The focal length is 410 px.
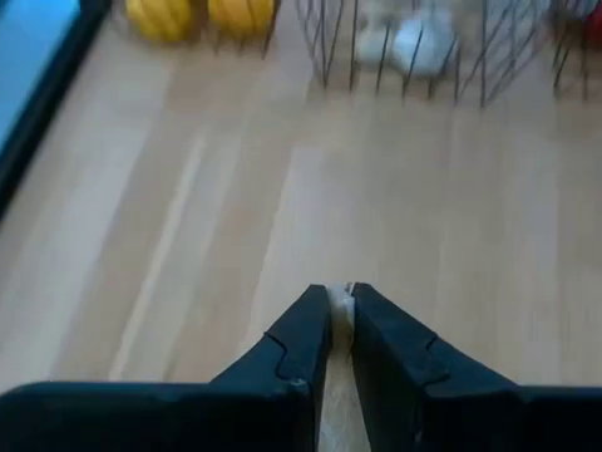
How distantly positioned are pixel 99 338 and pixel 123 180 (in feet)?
0.455

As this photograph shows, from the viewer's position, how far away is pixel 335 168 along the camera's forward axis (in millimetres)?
360

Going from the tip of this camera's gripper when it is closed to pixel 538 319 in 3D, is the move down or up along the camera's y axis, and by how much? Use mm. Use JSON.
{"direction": "down", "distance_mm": 51}

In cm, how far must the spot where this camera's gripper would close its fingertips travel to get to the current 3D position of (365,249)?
22.5

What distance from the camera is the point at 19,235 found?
351mm

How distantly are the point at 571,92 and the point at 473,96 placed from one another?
0.092 meters

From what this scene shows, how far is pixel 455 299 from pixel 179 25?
0.367 m

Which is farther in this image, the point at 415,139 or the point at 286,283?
the point at 415,139

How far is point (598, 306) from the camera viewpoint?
0.304 meters

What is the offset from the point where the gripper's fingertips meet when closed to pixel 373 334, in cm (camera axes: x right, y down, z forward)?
(0.3, 0.1, -2.9)

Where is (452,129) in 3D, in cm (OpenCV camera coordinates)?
(13.8, -8.8, 37.0)

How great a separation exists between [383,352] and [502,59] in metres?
0.415

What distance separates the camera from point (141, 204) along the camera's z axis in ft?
1.169

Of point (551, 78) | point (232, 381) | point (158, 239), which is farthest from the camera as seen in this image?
point (551, 78)

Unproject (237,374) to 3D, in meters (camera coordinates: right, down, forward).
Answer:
(-0.010, 0.022, 0.061)

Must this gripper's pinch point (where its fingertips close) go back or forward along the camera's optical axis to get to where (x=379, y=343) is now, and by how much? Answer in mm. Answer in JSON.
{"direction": "back", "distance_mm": 33}

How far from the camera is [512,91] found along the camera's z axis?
38.3 cm

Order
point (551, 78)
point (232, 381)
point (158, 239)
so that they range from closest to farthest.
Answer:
point (232, 381), point (158, 239), point (551, 78)

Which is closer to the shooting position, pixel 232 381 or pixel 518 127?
pixel 232 381

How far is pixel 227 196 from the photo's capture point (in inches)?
13.97

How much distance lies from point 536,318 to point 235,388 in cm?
32.9

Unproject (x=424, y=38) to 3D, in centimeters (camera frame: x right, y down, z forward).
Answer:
(11.3, -17.1, 37.0)

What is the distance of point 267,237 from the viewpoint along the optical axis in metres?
0.339

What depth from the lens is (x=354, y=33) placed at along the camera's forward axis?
1.351 feet

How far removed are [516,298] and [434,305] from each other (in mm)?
63

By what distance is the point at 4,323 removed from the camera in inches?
12.69

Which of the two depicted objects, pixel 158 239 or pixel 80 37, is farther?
pixel 80 37
